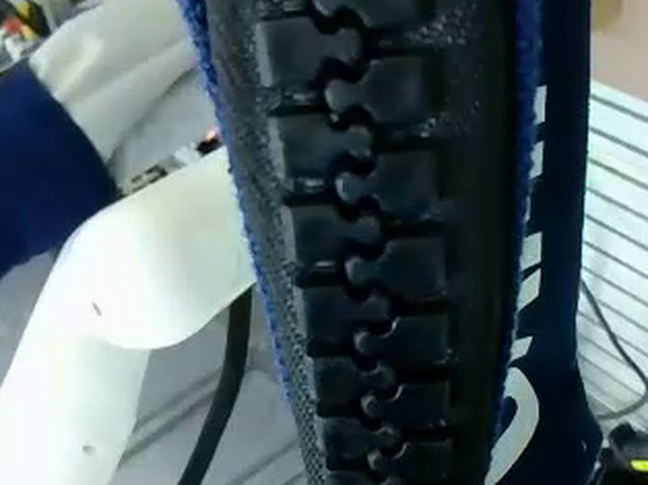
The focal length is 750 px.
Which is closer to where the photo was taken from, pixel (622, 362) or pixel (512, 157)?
Pixel (512, 157) is closer to the camera.
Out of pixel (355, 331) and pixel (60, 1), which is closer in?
The nearer one is pixel (355, 331).
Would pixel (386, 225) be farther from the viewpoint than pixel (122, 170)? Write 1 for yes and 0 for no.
0
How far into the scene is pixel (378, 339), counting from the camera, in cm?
That's 7.2 centimetres.
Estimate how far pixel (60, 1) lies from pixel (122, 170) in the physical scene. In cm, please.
It comes to 52.9 centimetres.
